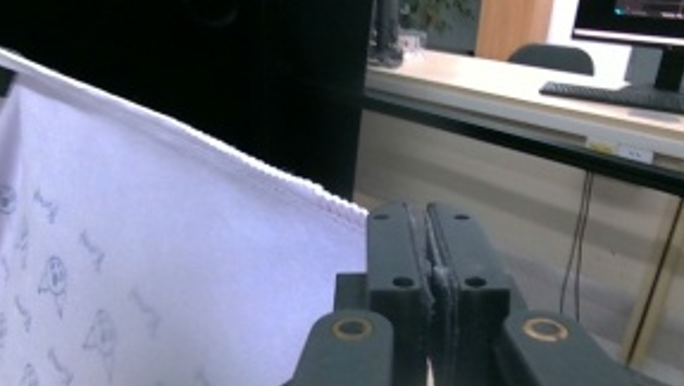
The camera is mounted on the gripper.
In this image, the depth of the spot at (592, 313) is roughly 154 centimeters.
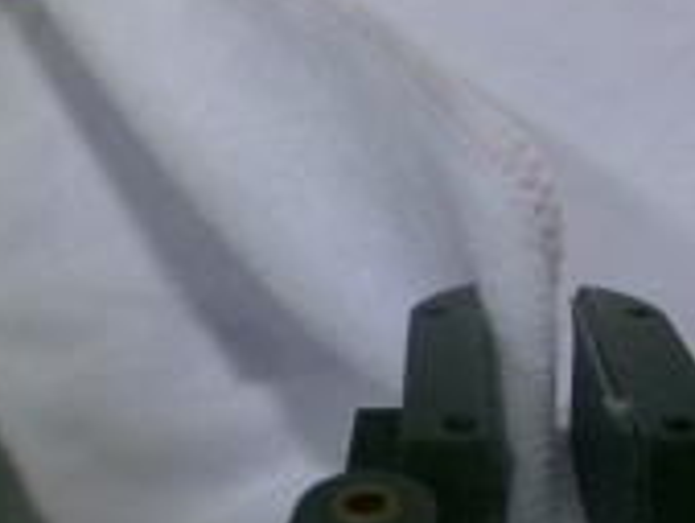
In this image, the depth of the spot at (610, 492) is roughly 8 centimeters.
